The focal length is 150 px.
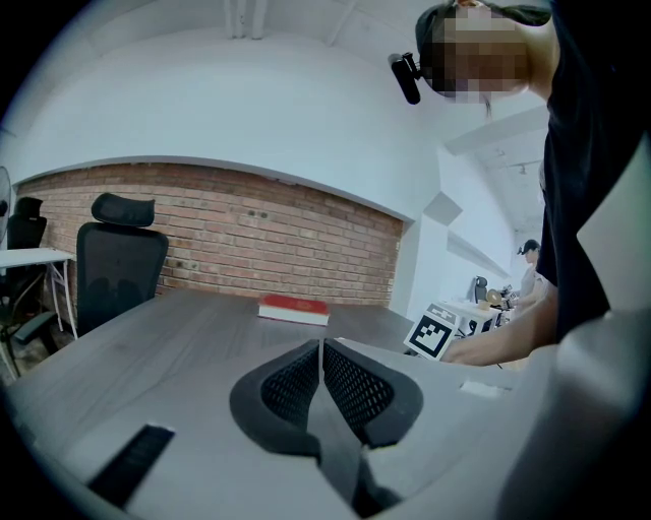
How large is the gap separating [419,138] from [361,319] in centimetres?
168.9

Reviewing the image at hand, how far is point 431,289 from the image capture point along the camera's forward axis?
1.163 m

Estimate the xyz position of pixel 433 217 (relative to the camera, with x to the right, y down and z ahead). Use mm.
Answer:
(914, -354, 1114)

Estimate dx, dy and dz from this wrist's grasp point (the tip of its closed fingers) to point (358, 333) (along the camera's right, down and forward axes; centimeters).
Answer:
(12.3, 24.1, 45.7)

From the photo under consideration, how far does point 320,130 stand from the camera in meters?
0.808

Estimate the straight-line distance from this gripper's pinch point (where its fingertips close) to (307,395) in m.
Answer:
0.050

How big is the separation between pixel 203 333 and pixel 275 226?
691 mm

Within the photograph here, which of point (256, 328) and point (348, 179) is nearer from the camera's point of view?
point (256, 328)

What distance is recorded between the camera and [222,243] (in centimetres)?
79.8

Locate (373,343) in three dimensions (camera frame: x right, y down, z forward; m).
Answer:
(0.173, 0.301, 0.494)

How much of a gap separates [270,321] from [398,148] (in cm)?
147.8

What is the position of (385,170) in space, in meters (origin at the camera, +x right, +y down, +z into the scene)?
(0.434, -0.655, 0.985)

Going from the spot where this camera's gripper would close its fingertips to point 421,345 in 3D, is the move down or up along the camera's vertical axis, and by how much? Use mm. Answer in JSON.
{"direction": "down", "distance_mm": 85}

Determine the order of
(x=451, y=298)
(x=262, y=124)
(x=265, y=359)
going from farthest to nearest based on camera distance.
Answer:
(x=451, y=298), (x=262, y=124), (x=265, y=359)

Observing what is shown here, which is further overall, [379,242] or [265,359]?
[379,242]

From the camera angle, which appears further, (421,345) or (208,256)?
(208,256)

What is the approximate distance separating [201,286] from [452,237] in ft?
7.524

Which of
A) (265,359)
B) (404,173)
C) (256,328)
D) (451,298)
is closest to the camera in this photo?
(265,359)

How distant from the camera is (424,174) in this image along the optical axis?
1.029m

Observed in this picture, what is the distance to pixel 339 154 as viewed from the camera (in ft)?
2.826

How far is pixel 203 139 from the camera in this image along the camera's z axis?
58.6 centimetres

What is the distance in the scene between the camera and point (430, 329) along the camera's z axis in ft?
0.667

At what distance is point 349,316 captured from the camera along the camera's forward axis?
0.740 meters

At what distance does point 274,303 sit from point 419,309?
1.149 metres

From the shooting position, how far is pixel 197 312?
17.53 inches

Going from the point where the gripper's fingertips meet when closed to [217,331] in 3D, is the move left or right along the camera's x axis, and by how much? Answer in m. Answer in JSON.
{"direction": "left", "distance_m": 0.332}

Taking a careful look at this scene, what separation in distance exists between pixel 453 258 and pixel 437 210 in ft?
3.287
